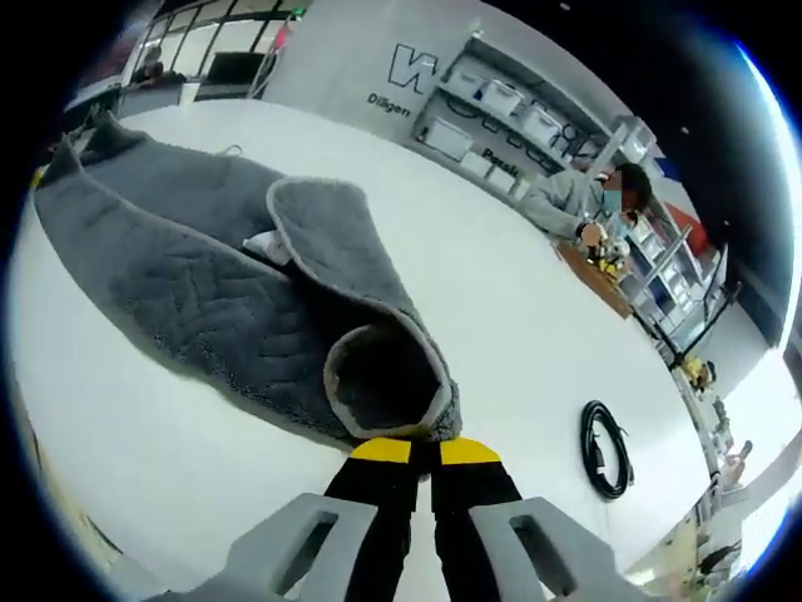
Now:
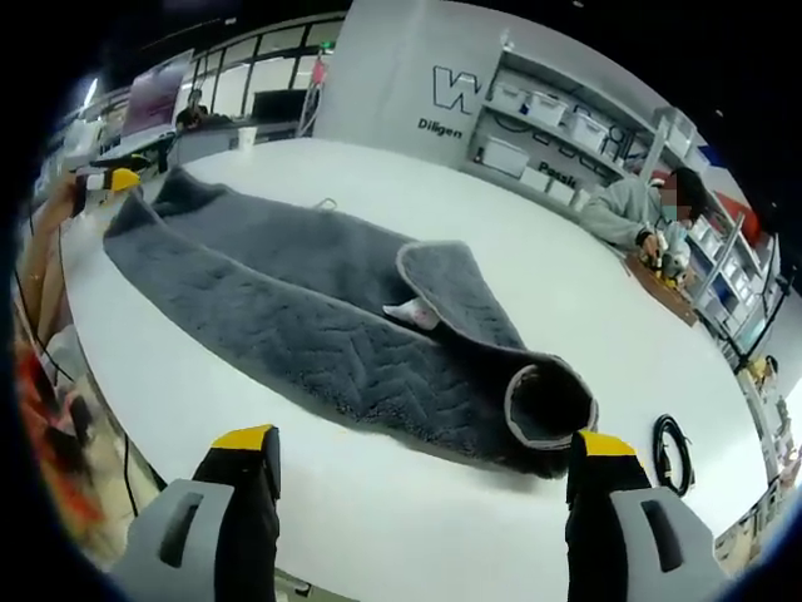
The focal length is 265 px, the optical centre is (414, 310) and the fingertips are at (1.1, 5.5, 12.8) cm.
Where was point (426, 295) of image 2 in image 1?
[287, 228]
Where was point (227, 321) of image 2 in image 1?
[96, 254]
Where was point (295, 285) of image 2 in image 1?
[162, 218]
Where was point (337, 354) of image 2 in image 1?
[172, 281]
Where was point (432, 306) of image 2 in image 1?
[287, 239]
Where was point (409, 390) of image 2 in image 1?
[231, 327]
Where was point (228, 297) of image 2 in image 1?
[105, 231]
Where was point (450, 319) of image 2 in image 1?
[304, 253]
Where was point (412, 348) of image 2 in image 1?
[255, 282]
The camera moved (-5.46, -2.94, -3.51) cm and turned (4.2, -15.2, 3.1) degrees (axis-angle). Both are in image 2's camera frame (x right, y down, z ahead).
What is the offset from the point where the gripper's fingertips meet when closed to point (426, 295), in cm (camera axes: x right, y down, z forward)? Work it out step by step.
Same point in image 1: (287, 228)
Lens distortion: too large to triangulate
Estimated depth ≈ 22.1 cm
Right of the camera = (x - centre x) · depth / focal length = (426 - 414) · 22.1 / 265 = 1.0 cm
Down from the camera = (y - centre y) · depth / focal length = (295 - 310) · 22.1 / 265 = -1.3 cm
Offset = (right, down, depth) - fingertips = (1.0, -1.3, 22.1) - (1.1, 5.5, 12.8) = (-0.1, -6.8, 9.3) cm
If I closed now, would that point be between the fingertips? no
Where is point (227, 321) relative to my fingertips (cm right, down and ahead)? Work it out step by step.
Same point in image 1: (96, 254)
Lens distortion: too large to triangulate
Estimated depth ≈ 16.7 cm
Right of the camera ≈ -14.4 cm
Down from the camera ≈ 0.8 cm
Offset = (right, down, depth) - fingertips = (-14.4, 0.8, 16.7) - (1.1, 5.5, 12.8) = (-15.5, -4.7, 3.9) cm
If I closed now, would that point be between the fingertips? no
